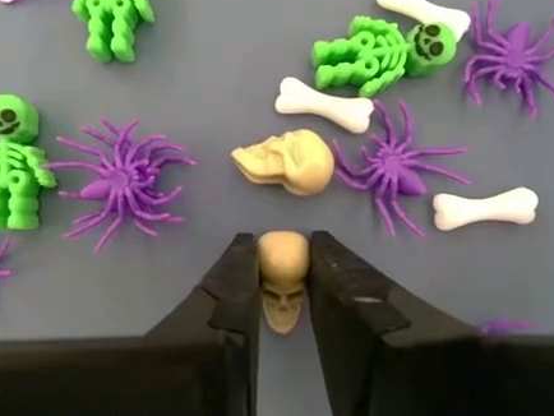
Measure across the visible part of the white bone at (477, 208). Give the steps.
True span: about 2.5 cm
Edges: (436, 212), (536, 204)
Span in pixels = sqrt((536 - 436)^2 + (212 - 204)^2) = 100 px
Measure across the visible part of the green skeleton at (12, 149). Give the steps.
True span: about 3.4 cm
Edges: (12, 95), (12, 229)
Span in pixels = 229 - 95 = 134 px
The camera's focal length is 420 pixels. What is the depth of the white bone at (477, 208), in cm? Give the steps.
Depth = focal length * true span / span in pixels = 420 * 2.5 / 100 = 10.5 cm
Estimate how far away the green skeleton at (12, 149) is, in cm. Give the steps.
Depth = focal length * true span / span in pixels = 420 * 3.4 / 134 = 10.7 cm
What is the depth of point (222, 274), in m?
0.079
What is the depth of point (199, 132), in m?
0.112
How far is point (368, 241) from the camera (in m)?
0.110
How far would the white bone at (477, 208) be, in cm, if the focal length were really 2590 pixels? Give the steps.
Depth = focal length * true span / span in pixels = 2590 * 2.5 / 100 = 64.8 cm
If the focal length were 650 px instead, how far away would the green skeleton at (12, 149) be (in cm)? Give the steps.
Depth = focal length * true span / span in pixels = 650 * 3.4 / 134 = 16.5 cm
